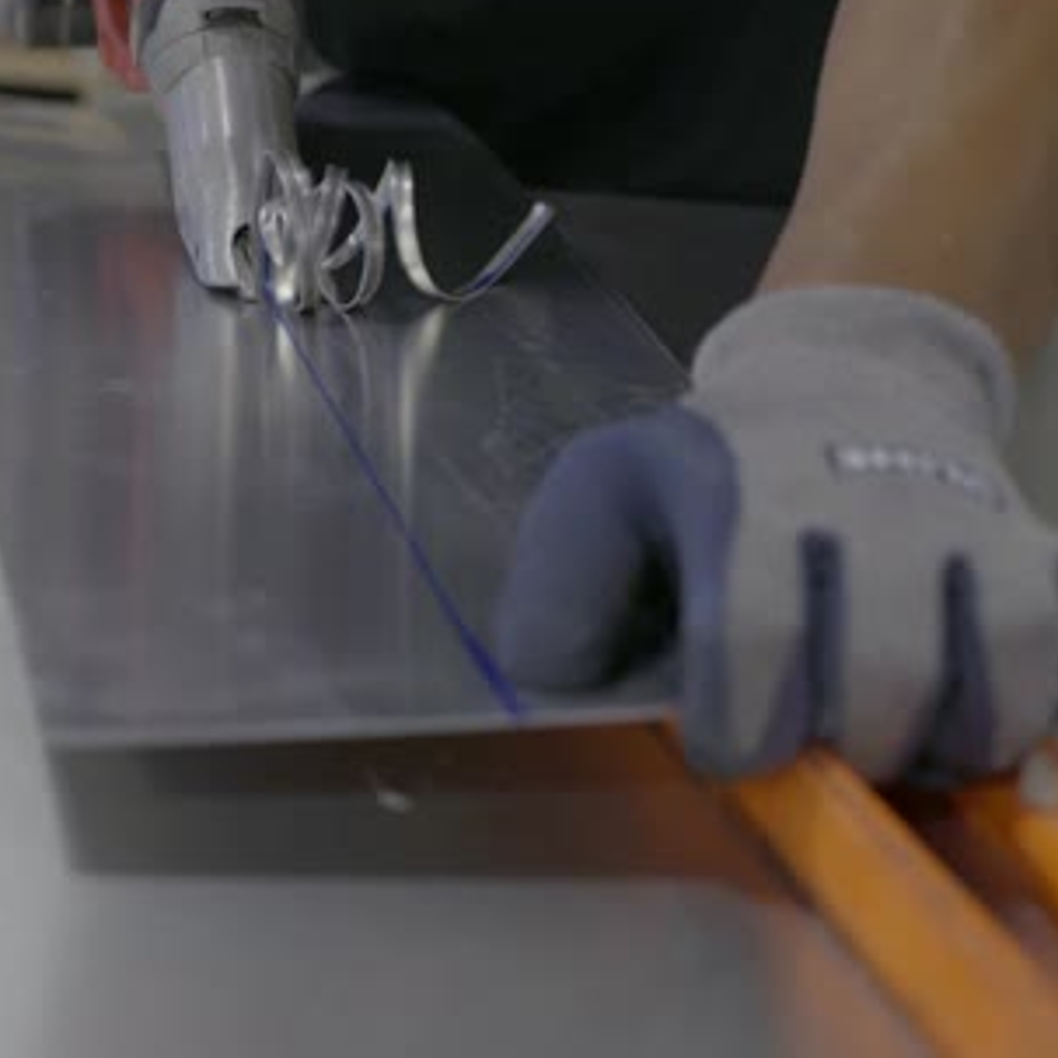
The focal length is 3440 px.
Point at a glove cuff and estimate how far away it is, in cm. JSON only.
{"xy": [867, 350], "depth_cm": 92.6}
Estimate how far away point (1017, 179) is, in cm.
98.7
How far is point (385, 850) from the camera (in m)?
0.84
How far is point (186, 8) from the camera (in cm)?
130.6
